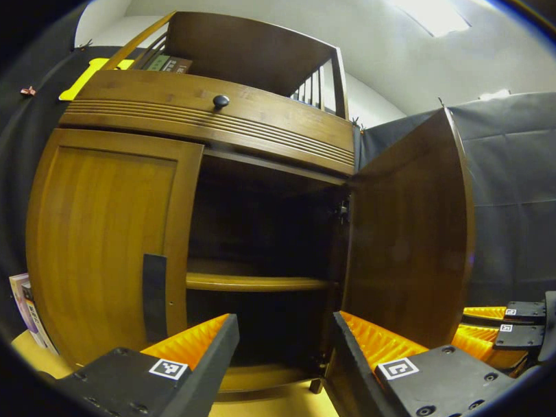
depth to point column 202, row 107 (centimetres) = 31.4
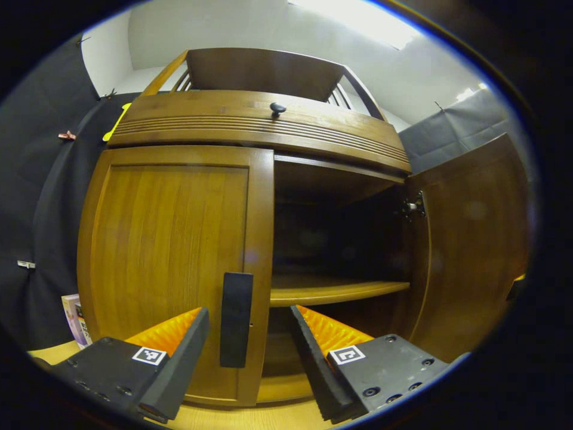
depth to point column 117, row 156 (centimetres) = 19.2
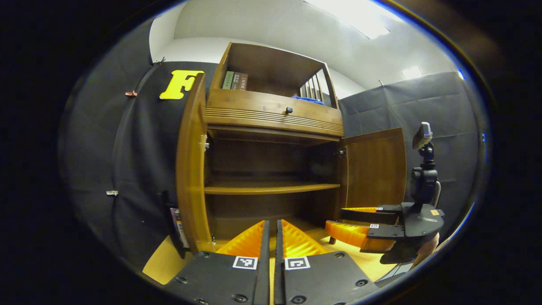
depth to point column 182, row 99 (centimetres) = 74.8
